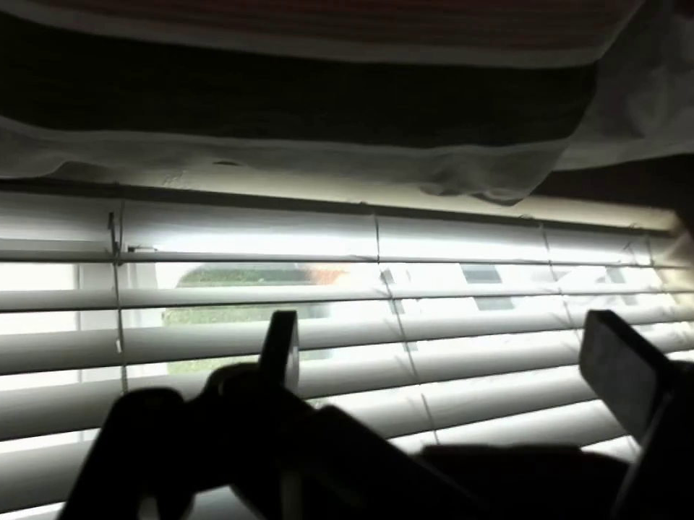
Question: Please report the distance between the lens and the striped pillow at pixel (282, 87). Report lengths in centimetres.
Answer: 28.0 cm

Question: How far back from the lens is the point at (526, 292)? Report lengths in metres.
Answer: 0.640 m

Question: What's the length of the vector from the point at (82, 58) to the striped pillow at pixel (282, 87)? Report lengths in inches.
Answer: 3.8 in

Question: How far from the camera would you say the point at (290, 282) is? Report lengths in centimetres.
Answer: 49.3 cm

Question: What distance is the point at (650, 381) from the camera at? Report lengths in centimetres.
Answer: 12.7 cm

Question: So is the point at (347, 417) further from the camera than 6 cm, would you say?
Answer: Yep

